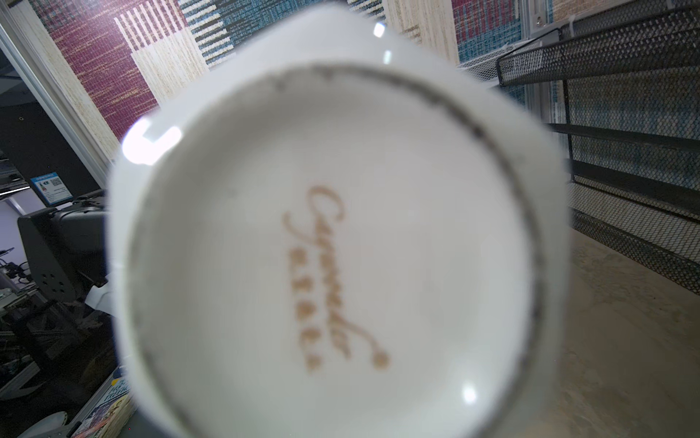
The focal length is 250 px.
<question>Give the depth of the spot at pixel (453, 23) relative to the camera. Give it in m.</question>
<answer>0.54 metres</answer>
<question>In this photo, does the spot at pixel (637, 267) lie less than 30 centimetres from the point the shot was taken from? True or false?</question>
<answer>False</answer>
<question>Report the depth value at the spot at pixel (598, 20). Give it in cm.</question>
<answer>39 centimetres</answer>
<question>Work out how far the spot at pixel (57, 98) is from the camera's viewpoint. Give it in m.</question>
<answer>0.53 metres</answer>
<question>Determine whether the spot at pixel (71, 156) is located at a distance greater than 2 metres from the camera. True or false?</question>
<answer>False</answer>
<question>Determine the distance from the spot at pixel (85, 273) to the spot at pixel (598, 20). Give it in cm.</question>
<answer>83 centimetres</answer>
